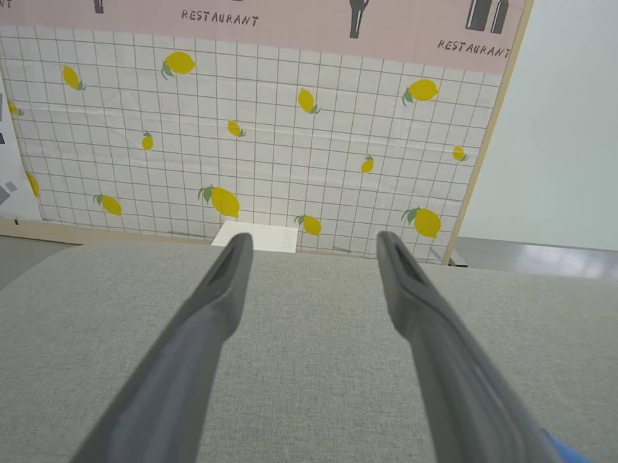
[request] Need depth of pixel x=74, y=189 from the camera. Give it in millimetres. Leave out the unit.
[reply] 880
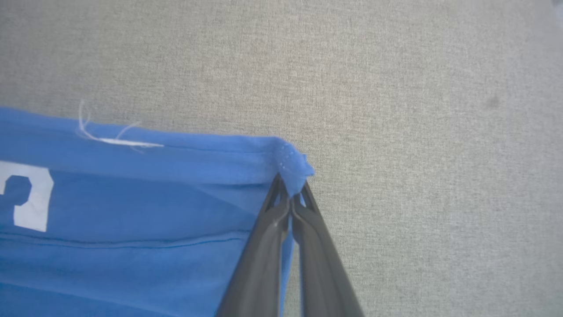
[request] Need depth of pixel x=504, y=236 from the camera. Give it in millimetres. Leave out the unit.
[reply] 161
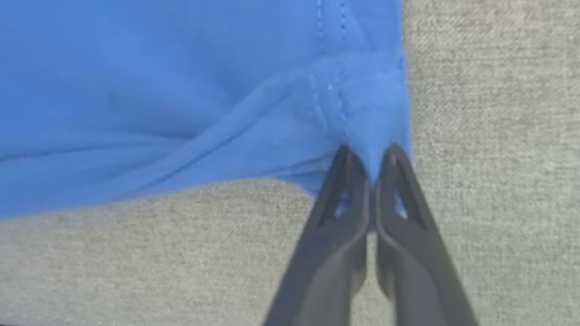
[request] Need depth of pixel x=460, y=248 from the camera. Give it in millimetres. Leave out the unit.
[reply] 119
